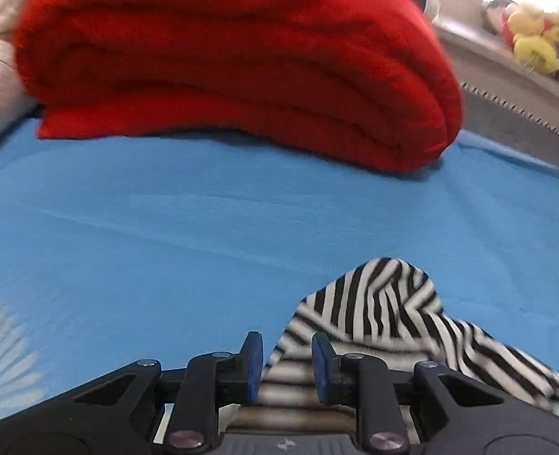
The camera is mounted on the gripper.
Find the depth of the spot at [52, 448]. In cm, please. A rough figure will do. 5
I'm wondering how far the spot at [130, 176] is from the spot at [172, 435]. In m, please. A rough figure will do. 0.35
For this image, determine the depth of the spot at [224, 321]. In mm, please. 263
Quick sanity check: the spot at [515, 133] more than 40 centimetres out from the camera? Yes.
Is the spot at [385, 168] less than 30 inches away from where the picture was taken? Yes.
